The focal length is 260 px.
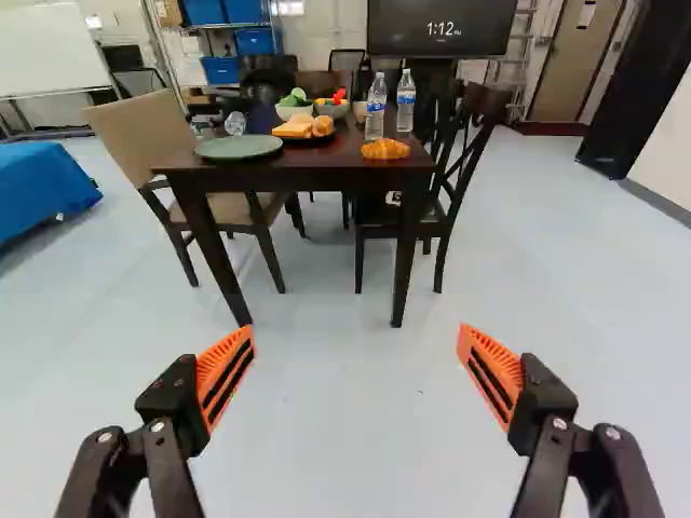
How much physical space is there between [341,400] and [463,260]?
40.86 inches

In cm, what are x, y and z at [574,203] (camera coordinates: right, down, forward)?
(179.9, -54.4, 211.3)

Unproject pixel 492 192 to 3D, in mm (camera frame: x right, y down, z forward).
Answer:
(1191, -671, 2263)

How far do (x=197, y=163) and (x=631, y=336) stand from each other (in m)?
1.79

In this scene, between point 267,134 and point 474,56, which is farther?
point 474,56

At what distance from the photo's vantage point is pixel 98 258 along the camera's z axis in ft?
5.10

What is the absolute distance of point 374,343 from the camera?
1083 mm

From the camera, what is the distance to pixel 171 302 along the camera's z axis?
126.9 cm

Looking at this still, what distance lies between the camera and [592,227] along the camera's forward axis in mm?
1815

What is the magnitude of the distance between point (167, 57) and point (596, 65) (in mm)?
6429

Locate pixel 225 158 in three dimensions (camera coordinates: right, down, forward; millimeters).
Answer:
(-355, -300, 696)

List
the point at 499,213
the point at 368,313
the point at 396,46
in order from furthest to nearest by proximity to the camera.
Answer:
1. the point at 396,46
2. the point at 499,213
3. the point at 368,313

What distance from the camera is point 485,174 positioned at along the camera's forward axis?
8.598 feet

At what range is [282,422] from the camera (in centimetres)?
86.7

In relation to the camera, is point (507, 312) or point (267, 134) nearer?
point (267, 134)

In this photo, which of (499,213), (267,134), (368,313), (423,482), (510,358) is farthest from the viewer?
(499,213)

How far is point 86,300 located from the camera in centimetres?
128.3

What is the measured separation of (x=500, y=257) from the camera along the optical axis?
60.60 inches

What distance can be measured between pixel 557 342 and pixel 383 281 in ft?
2.62

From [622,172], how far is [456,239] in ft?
7.37

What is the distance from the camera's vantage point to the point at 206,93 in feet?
11.75

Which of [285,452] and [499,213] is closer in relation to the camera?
[285,452]

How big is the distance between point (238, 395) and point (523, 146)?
4.23m
